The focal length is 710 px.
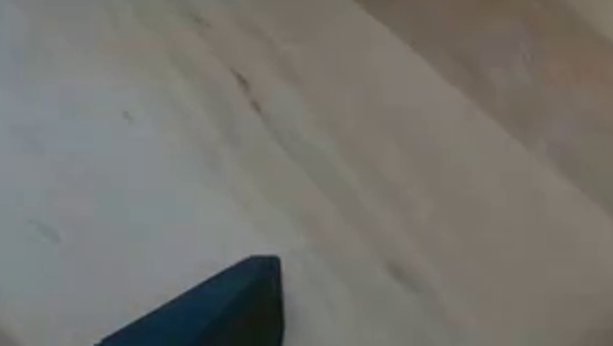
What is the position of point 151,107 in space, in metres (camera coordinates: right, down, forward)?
(-0.020, -0.009, 0.099)

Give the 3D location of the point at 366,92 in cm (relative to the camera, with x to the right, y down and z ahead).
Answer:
(0.9, -1.1, 9.9)

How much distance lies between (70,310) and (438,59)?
58 mm

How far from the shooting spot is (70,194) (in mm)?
95

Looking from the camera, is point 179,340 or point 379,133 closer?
point 179,340

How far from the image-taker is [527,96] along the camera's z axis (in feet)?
0.325

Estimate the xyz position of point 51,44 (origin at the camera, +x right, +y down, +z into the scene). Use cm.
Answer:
(-3.4, -1.7, 10.1)

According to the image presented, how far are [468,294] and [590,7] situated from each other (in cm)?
4.9

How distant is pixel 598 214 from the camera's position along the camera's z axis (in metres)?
0.093

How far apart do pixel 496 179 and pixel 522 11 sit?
0.090 feet

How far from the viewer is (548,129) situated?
97 mm

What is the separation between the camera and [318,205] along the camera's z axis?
9.4 centimetres

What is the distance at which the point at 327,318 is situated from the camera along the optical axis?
0.090 metres

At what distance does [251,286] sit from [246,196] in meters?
0.016

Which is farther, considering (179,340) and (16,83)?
(16,83)

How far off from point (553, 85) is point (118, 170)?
0.201 feet

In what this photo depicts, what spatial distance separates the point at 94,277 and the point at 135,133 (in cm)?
1.9

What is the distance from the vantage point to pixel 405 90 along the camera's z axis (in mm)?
99

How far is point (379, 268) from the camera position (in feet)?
0.301

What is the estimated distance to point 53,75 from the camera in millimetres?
100
